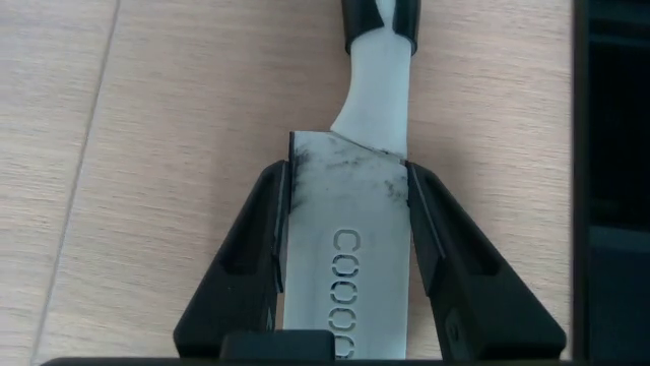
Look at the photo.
The actual distance between point <378, 235> and the knife at <378, 92> is close to 5 centimetres.
Relative to the camera, point <346, 302> sits at a depth of 12 centimetres.
The distance separating point <293, 155> and point <115, 340> is roughly 10 centimetres.
The 3D distance between point <38, 167> and point <89, 83> comes to 4 centimetres.
In the real scene, point <417, 125> and point <346, 302> are separated by 8 centimetres, point to point.
